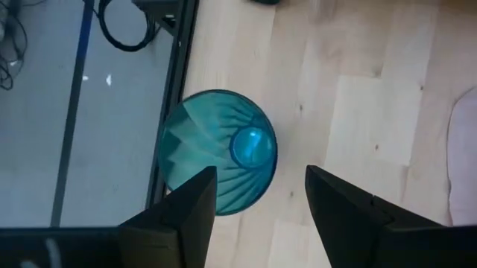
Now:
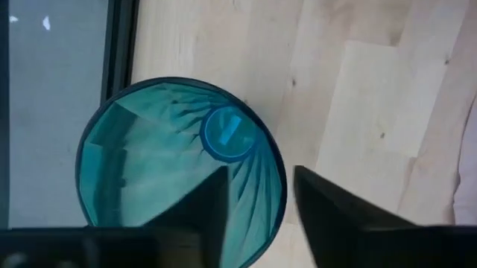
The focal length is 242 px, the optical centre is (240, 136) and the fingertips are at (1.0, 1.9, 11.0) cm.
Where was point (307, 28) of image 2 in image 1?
[309, 67]
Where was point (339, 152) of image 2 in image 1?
[341, 162]
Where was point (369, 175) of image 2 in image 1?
[369, 181]
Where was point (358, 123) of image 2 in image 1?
[354, 138]
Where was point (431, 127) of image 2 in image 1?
[418, 140]
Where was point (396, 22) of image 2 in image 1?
[376, 59]
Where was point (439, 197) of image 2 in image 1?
[435, 202]
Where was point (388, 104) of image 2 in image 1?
[378, 122]
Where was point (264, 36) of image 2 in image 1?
[277, 74]
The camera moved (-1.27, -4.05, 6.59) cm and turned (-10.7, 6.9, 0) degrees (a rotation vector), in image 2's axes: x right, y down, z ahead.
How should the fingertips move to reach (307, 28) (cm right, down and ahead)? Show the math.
In image 1: (309, 67)
Lens distortion: small
With the camera's turn undone = (309, 67) rotated by (10.7, -6.9, 0) degrees = (282, 17)
Shift in x = 282 − 307 = -25 px
Pixels from centre = 282 − 240 = 42 px
Depth = (focal length × move right − pixels from centre × move ahead) / shift = (242 × (-1.27) − 42 × 6.59) / (-25) = (-307.34 − 276.78) / (-25) = -584.12 / (-25) = 23.4 cm
Right of the camera = (x − centre x) × depth / focal length = (307 − 240) × 23.4 / 242 = 6.5 cm
Down from the camera = (y − centre y) × depth / focal length = (28 − 136) × 23.4 / 242 = -10.4 cm
From the fingertips = (right, down, depth) − fingertips = (6.5, -10.4, 23.4) − (1.0, 1.9, 11.0) = (5.5, -12.3, 12.4) cm
Would the fingertips close on that exact spot? no
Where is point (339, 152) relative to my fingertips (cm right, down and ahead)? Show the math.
In image 1: (341, 162)
Lens distortion: small
With the camera's turn undone = (341, 162) rotated by (10.7, -6.9, 0) degrees = (308, 116)
Shift in y = 116 − 152 = -36 px
Pixels from centre = 116 − 136 = -20 px
Depth = (focal length × move down − pixels from centre × move ahead) / shift = (242 × (-4.05) − (-20) × 6.59) / (-36) = (-980.1 − (-131.8)) / (-36) = -848.3 / (-36) = 23.6 cm
Right of the camera = (x − centre x) × depth / focal length = (339 − 240) × 23.6 / 242 = 9.7 cm
Down from the camera = (y − centre y) × depth / focal length = (152 − 136) × 23.6 / 242 = 1.6 cm
From the fingertips = (right, down, depth) − fingertips = (9.7, 1.6, 23.6) − (1.0, 1.9, 11.0) = (8.7, -0.3, 12.6) cm
Would the fingertips close on that exact spot? no
